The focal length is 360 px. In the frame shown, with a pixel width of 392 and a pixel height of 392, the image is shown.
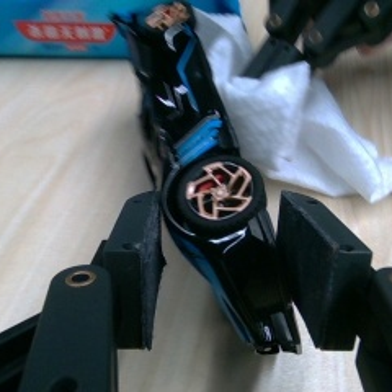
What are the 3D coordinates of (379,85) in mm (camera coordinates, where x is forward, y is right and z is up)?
(241, 124, 75)

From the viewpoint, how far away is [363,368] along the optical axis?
70mm

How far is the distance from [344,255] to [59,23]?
0.223 meters

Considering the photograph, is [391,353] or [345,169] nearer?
[391,353]

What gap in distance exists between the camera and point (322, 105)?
161 mm

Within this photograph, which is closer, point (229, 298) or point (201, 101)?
point (229, 298)

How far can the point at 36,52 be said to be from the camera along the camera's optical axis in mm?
236

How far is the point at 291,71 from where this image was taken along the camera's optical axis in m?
0.146

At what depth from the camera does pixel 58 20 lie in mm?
217

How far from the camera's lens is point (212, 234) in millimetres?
85

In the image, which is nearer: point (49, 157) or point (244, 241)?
point (244, 241)

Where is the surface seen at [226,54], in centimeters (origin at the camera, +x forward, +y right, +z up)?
(15.5, 1.3, 6.2)

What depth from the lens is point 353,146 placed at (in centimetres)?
15.9

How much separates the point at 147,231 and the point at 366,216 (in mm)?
126

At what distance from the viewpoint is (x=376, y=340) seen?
66mm

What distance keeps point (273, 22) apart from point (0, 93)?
0.545 feet

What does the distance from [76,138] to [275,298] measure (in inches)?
5.79

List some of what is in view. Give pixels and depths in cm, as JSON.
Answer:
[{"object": "black toy car", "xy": [187, 105], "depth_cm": 11.0}]
